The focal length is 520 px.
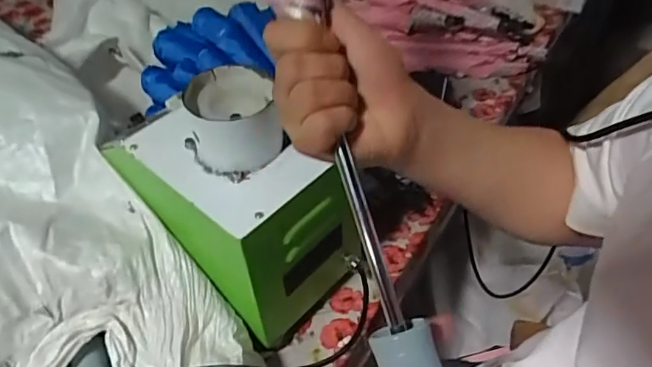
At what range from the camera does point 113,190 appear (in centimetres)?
60.9

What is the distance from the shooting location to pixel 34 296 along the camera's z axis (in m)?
0.54

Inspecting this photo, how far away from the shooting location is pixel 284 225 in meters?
0.49

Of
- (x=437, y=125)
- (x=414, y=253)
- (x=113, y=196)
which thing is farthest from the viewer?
(x=414, y=253)

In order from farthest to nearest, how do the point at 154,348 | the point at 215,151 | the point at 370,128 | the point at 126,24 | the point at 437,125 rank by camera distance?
the point at 126,24 → the point at 154,348 → the point at 215,151 → the point at 437,125 → the point at 370,128

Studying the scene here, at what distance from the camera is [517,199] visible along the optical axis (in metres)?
0.41

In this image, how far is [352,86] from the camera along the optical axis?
0.32 metres

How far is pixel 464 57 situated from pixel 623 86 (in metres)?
0.98

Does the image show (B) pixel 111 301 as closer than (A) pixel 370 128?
No

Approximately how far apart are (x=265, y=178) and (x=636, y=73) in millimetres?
1565

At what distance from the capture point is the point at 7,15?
1166 mm

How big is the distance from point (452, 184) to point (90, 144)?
0.45 meters

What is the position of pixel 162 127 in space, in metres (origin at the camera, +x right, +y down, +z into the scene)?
(-0.171, -0.058, 0.545)

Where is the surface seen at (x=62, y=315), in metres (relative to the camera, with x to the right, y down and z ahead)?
(-0.280, 0.141, 0.552)

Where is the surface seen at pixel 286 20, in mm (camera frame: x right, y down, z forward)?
(-23, -97, 308)

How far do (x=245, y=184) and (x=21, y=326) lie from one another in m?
0.28

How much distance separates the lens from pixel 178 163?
50.4cm

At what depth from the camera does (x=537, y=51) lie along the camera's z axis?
0.95m

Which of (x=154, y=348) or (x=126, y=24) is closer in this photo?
(x=154, y=348)

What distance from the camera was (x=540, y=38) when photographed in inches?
39.76

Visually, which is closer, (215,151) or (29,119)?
(215,151)

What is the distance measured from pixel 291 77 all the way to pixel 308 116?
0.03 meters

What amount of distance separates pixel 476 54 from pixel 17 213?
0.76 meters
